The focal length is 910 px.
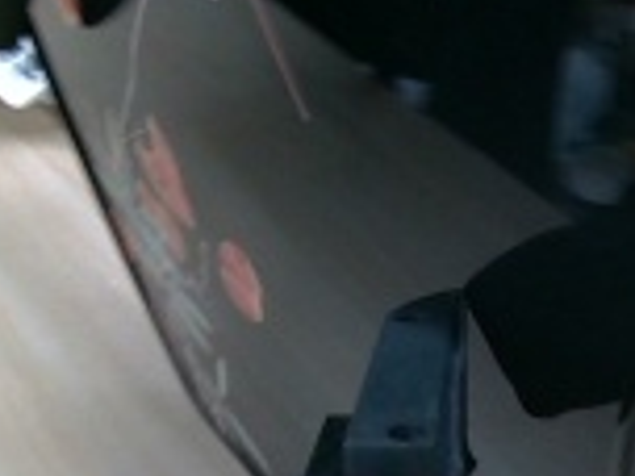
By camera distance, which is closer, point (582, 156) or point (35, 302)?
point (582, 156)

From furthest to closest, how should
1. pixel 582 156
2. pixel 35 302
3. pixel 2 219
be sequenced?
1. pixel 2 219
2. pixel 35 302
3. pixel 582 156

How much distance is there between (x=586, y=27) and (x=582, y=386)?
0.037 m

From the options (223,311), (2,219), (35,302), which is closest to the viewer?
(223,311)

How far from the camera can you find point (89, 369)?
27.7cm

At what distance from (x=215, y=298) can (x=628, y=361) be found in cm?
12.6

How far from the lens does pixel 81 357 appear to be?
0.923ft

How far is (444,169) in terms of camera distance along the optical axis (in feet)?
0.326

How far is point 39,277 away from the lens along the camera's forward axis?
311 mm

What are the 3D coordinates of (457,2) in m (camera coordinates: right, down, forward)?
(0.014, -0.023, 0.088)

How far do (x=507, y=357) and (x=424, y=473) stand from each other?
0.033m

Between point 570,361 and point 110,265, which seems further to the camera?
point 110,265

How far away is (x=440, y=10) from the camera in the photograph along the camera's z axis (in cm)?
9.0

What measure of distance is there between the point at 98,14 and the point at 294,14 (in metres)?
0.084

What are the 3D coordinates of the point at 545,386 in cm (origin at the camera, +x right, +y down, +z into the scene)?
(2.5, 1.6, 9.7)

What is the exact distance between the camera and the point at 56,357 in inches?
11.18

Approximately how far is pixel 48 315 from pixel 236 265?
131mm

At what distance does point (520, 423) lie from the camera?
0.349 feet

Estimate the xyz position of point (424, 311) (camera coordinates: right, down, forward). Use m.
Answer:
(0.012, 0.008, 0.104)

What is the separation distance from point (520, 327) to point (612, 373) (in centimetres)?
1.3

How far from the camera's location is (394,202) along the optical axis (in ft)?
0.380

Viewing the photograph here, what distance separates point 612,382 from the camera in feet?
0.287

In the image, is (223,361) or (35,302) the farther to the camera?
(35,302)
